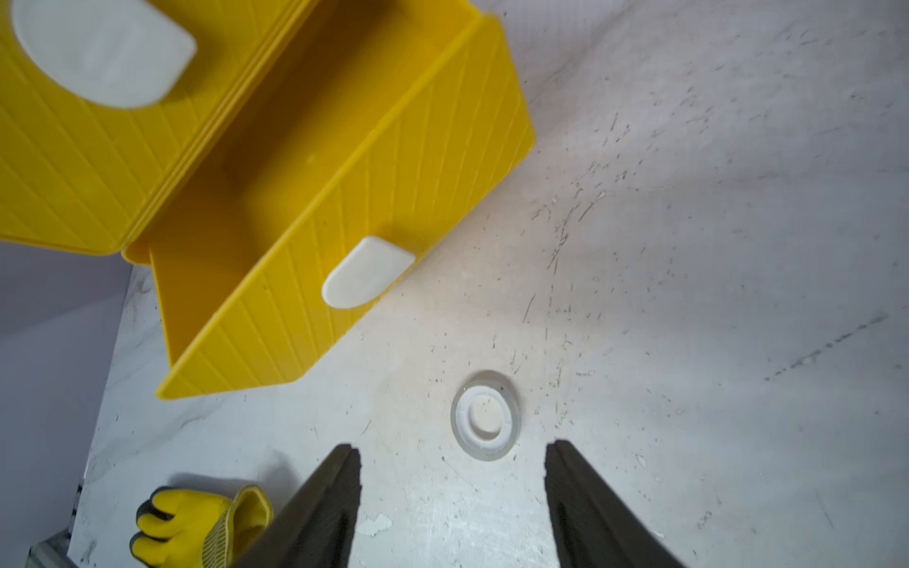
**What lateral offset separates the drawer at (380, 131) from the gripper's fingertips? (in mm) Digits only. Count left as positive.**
22

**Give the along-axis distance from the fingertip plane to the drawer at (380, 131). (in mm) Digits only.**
44

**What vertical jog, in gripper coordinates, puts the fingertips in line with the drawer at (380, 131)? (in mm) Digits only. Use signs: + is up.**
81

